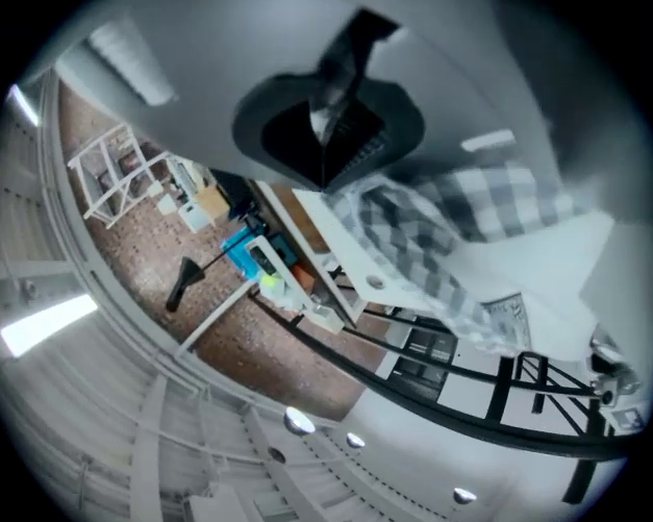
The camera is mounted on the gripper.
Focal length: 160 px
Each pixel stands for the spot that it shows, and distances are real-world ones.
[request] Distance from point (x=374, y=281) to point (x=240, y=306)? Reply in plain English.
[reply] It's about 2668 millimetres.
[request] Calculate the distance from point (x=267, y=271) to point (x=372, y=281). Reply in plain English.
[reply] Straight line: 418 millimetres.
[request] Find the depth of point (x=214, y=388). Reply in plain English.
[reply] About 2019 millimetres from the camera.
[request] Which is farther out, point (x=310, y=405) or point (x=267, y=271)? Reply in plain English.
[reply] Point (x=310, y=405) is further away.
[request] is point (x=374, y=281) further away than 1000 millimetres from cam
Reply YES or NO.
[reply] NO
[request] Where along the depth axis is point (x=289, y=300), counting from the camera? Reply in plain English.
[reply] Its depth is about 642 millimetres.
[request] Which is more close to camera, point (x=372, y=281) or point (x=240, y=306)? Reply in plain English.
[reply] Should be point (x=372, y=281).
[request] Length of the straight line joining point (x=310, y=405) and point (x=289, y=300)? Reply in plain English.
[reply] About 4699 millimetres apart.
